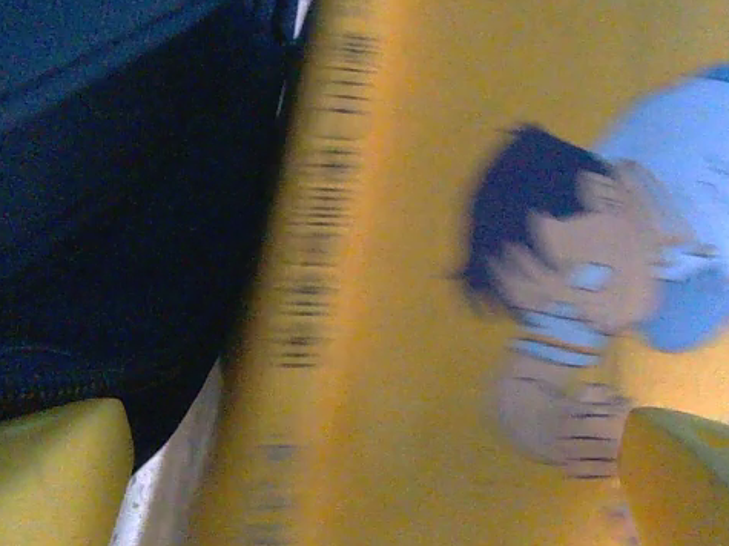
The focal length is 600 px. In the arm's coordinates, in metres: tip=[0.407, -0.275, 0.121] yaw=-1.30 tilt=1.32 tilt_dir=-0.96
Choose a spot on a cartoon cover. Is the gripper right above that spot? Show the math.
Cartoon cover: pixel (519, 264)
Spot straight below the gripper: (373, 436)
Offset right in the image ≈ 0.018 m
Offset up in the image ≈ 0.025 m
Image right, in the arm's axes = (cos(yaw), sin(yaw)) = (cos(-1.30), sin(-1.30)) = (0.267, -0.964)
Image up, in the arm's axes = (-sin(yaw), cos(yaw)) = (0.964, 0.267)
Move = offset right × image right + offset up × image up = 0.018 × (0.267, -0.964) + 0.025 × (0.964, 0.267) = (0.029, -0.011) m
Goal = tip + move = (0.407, -0.275) + (0.029, -0.011) = (0.436, -0.286) m
Length of the move = √(0.029² + (-0.011)²) = 0.031 m
Lined up (within 0.02 m)? 0.031 ≥ 0.02, so no
